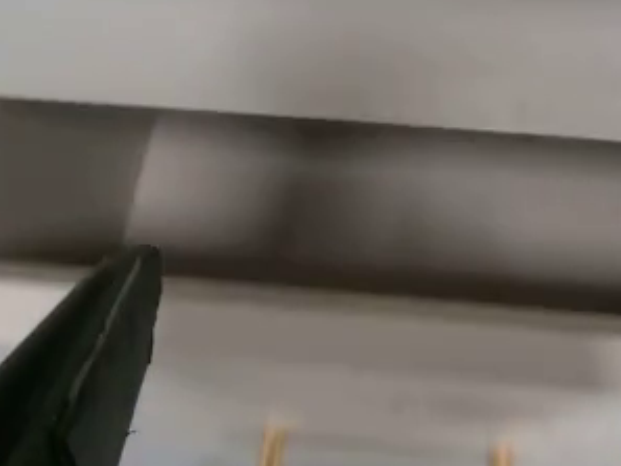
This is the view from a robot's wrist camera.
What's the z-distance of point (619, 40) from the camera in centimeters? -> Estimated at 18.8 cm.
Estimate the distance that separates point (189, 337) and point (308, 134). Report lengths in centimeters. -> The distance is about 20.9 cm.
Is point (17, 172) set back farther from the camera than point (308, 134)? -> No
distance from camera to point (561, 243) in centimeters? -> I'd estimate 35.2 cm.
